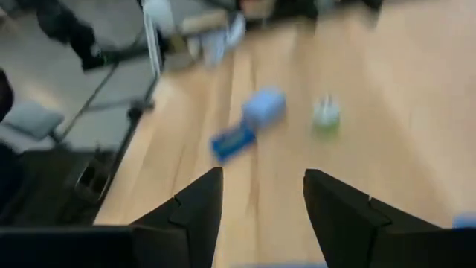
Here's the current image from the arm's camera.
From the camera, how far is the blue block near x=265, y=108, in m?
0.353 meters
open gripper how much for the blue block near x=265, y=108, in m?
0.068 meters
